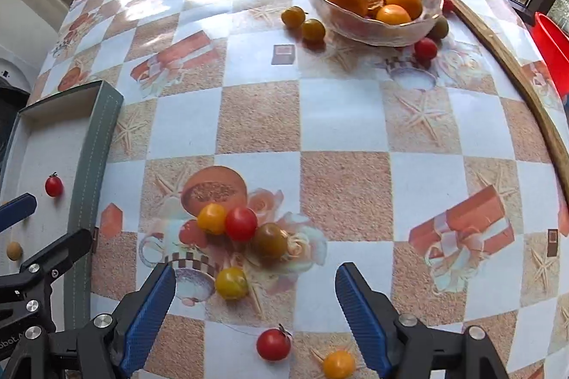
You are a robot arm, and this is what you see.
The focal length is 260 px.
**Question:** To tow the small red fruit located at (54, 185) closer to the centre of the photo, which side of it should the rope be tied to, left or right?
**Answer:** Right

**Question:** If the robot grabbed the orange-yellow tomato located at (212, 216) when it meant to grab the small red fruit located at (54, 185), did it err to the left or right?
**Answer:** Right

